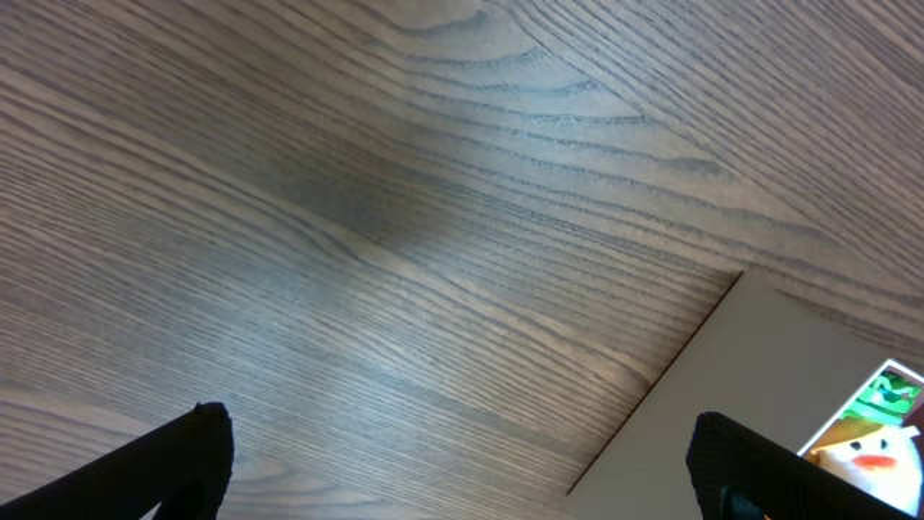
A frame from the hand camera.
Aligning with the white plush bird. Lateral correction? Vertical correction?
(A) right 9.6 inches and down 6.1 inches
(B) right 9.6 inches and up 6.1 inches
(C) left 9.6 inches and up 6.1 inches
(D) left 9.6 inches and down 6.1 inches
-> A
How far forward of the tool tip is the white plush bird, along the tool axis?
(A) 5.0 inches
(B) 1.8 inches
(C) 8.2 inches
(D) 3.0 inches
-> A
